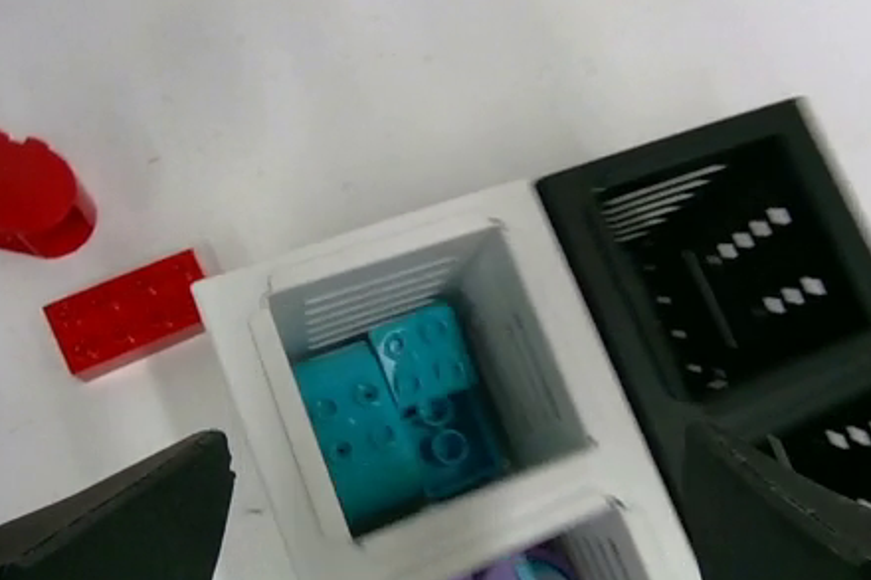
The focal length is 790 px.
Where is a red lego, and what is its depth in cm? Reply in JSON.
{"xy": [143, 309], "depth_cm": 32.3}
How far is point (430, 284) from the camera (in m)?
0.280
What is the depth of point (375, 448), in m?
0.284
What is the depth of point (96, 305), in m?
0.318
